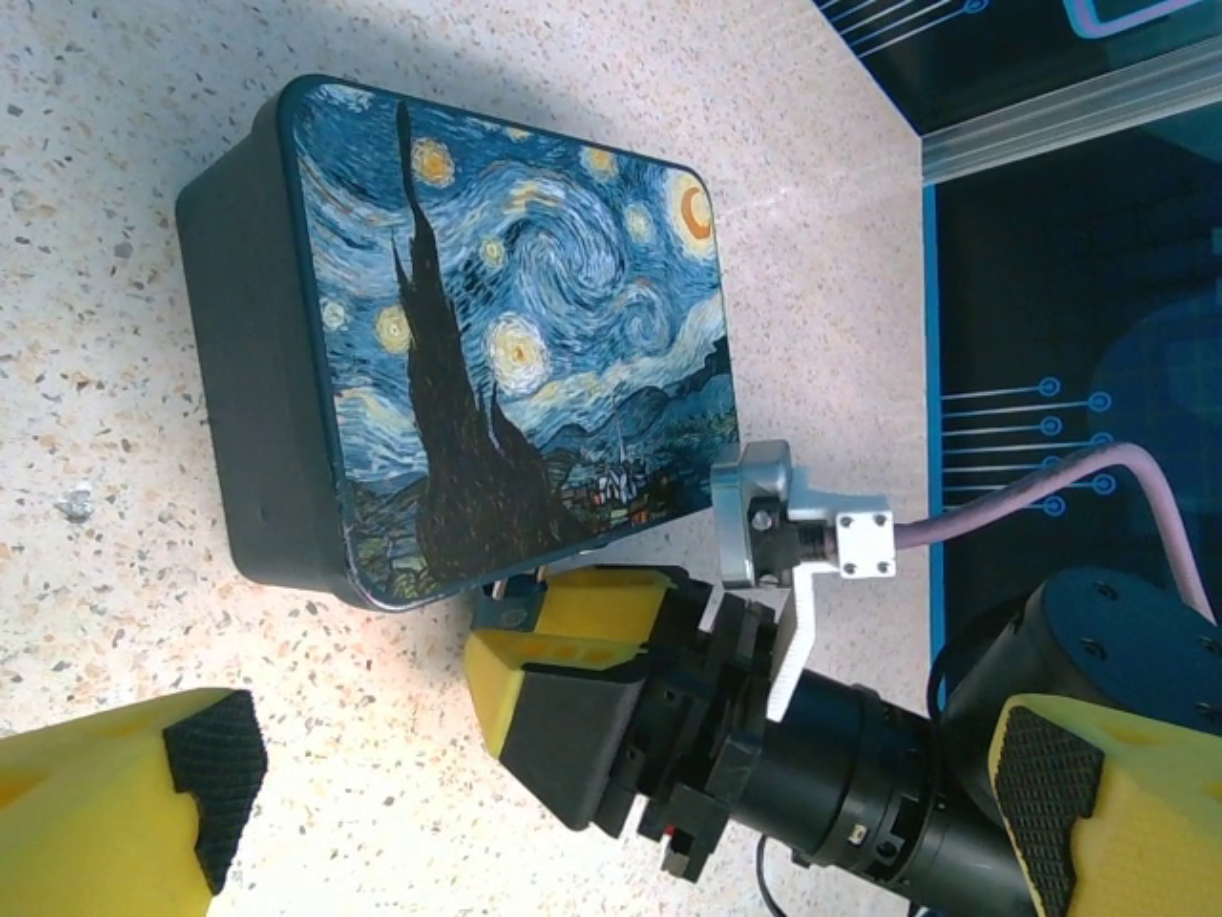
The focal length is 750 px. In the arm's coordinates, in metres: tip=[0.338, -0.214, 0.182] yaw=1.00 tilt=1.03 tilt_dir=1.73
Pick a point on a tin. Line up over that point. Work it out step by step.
Tin: at (518, 344)
Going straight down, the gripper lands at: (141, 633)
Error right in the picture ~ 0.066 m
Error up in the picture ~ 0.082 m
Picture right, in the arm's axes = (cos(yaw), sin(yaw)) = (cos(1.00), sin(1.00)) = (0.540, 0.841)
Picture up, in the arm's axes = (-sin(yaw), cos(yaw)) = (-0.841, 0.540)
Move = error right * picture right + error up * picture up = 0.066 * (0.540, 0.841) + 0.082 * (-0.841, 0.540) = (-0.033, 0.100) m
Goal = tip + move = (0.338, -0.214) + (-0.033, 0.100) = (0.305, -0.114) m
Distance to move = sqrt((-0.033)**2 + 0.100**2) = 0.105 m
Lined up before moving (within 0.02 m)? 0.105 >= 0.02, so no
